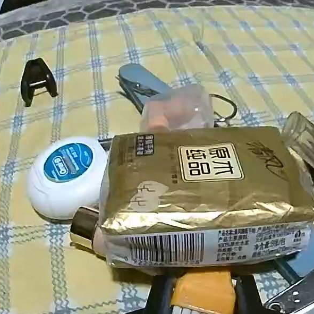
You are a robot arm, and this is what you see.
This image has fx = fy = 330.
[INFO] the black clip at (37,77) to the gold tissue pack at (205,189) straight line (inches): 6
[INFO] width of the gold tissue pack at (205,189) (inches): 3
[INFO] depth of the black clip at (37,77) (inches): 8
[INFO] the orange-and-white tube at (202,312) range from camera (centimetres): 10
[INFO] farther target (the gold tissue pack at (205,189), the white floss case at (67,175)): white floss case
